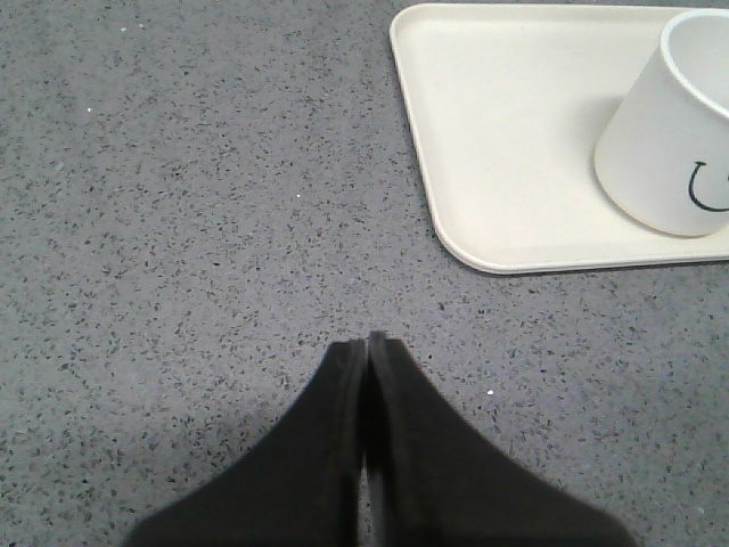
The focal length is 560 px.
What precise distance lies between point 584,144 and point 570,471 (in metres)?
0.20

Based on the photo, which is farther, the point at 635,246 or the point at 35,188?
the point at 635,246

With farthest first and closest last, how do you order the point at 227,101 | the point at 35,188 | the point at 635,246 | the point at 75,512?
1. the point at 227,101
2. the point at 635,246
3. the point at 35,188
4. the point at 75,512

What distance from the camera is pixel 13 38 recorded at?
352mm

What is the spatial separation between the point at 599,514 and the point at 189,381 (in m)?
0.22

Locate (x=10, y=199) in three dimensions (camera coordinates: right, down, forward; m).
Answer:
(-0.182, -0.025, 0.288)

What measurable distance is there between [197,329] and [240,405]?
0.04 m

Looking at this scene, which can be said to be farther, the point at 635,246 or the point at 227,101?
the point at 227,101

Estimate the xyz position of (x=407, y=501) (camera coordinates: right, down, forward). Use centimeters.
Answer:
(0.5, 2.9, 6.5)

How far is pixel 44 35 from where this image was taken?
35.6cm

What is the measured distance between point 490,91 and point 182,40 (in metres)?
0.20

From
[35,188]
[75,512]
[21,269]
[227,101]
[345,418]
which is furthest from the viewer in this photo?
[227,101]

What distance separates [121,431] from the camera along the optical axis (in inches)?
9.23

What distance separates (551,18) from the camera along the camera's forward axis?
0.42m

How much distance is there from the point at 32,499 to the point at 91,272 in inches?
3.98

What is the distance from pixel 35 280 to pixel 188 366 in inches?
3.39

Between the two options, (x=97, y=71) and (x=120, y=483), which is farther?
(x=97, y=71)

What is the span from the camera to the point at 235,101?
13.52 inches

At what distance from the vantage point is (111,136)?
31.9 cm

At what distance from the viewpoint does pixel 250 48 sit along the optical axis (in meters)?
0.37

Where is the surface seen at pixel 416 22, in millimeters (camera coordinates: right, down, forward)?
(36, -160, 397)

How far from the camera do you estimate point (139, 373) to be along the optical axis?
248 millimetres

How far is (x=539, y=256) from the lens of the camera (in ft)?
0.99
